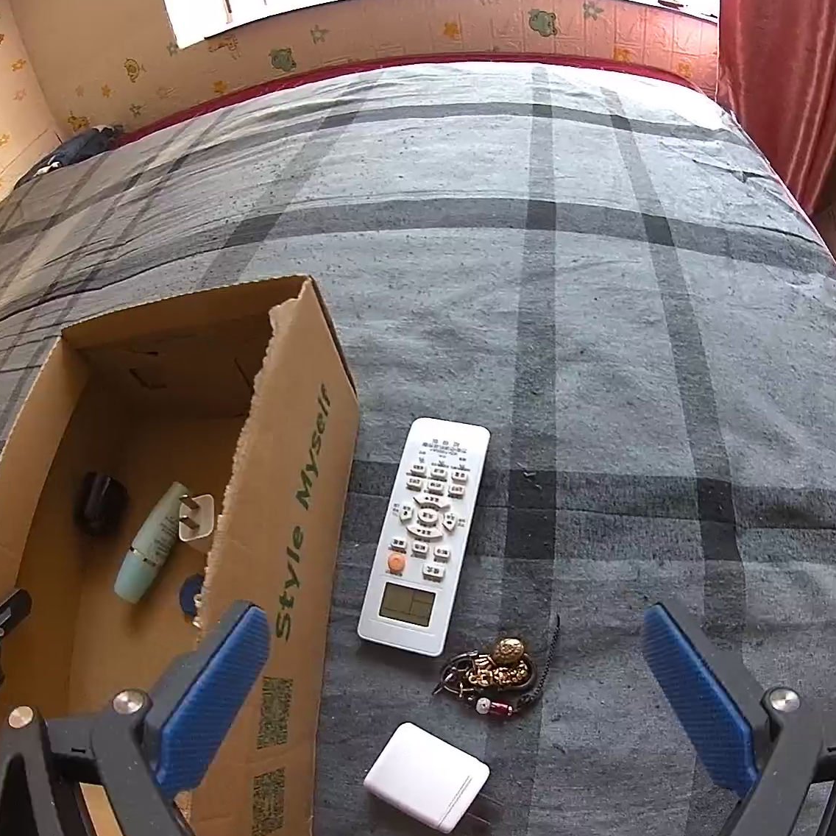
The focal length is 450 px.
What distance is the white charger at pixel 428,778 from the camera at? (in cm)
17.9 centimetres

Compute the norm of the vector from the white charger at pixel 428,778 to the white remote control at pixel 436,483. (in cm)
15.7 centimetres

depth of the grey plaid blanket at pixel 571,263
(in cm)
34.6 centimetres

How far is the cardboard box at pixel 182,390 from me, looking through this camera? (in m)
0.278 metres

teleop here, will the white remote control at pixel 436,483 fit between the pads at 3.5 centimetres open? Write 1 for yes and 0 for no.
0

